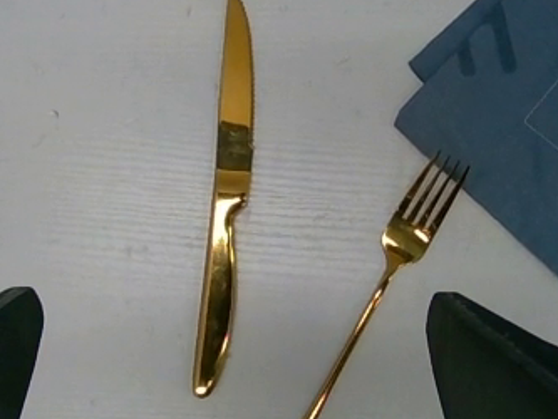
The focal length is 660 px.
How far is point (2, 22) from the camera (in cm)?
35.7
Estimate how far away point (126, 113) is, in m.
0.350
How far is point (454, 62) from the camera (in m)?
0.341
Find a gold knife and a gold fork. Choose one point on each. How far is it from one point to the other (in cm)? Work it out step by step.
Gold knife: pixel (225, 195), depth ~ 34.2 cm
Gold fork: pixel (357, 337), depth ~ 33.6 cm
Offset in the image plane ~ 10.0 cm
Depth offset = 34.2 - 33.6 = 0.6 cm
Straight-line distance = sqrt(offset in the image plane**2 + depth offset**2) = sqrt(10.0**2 + 0.6**2) = 10.0 cm
